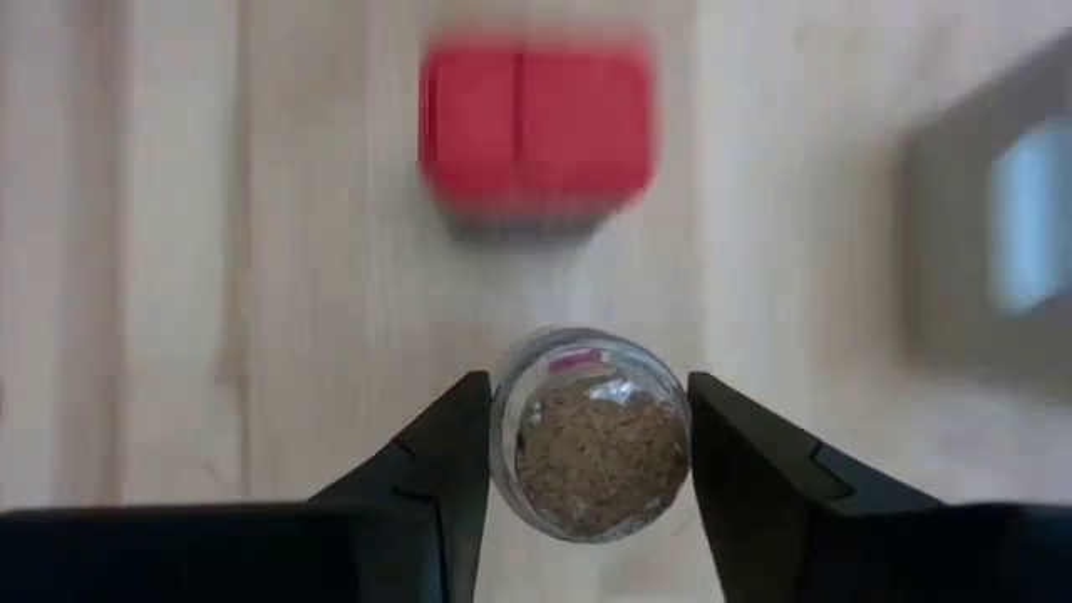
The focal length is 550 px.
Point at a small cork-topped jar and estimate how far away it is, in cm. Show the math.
Pixel: (590, 407)
Edge pixels: (590, 330), (590, 541)
Size in pixels = 541 - 330 = 211 px
Real size: about 3.6 cm
Distance = focal length * real size / size in pixels = 550 * 3.6 / 211 = 9.4 cm
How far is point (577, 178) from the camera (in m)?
0.147
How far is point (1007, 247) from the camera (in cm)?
18.8
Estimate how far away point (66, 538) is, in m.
0.036
